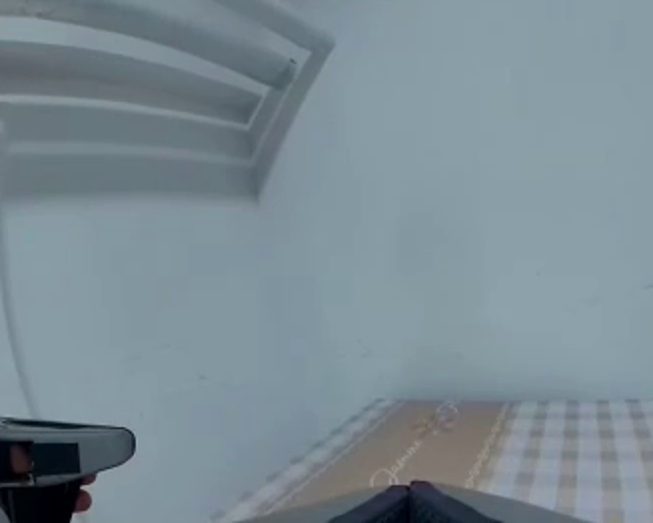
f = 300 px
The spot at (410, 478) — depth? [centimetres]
Approximately 43.1 cm.
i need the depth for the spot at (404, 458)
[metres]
Approximately 0.503 m.
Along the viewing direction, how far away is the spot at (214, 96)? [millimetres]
Approximately 1245 mm.
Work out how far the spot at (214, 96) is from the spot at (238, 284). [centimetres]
Approximately 76.8 cm.
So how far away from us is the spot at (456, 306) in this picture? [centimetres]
Approximately 77.4 cm.
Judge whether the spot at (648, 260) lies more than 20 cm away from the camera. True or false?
True.
